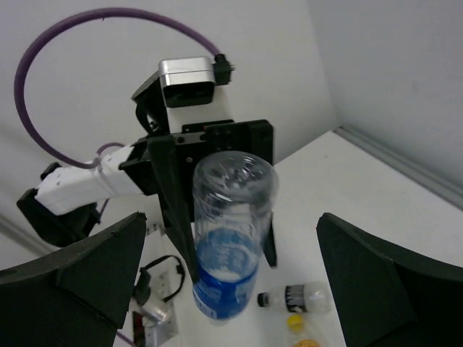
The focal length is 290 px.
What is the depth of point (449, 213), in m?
0.621
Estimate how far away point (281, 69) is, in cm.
92.8
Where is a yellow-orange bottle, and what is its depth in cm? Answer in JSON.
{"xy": [299, 336], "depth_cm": 56.8}
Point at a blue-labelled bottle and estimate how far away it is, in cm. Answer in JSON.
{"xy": [235, 183], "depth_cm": 20.4}
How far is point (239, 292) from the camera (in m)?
0.241
